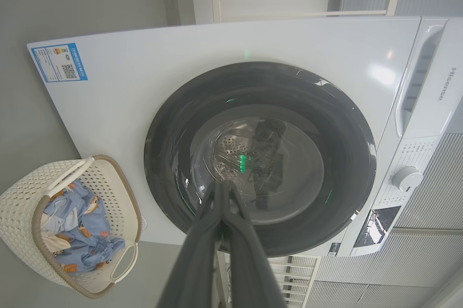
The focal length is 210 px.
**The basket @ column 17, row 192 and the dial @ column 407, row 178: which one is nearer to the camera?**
basket

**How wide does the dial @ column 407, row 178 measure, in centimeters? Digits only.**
5.2

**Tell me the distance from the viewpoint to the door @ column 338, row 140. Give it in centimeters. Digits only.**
37.9

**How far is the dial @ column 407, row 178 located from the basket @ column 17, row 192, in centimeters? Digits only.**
71.8

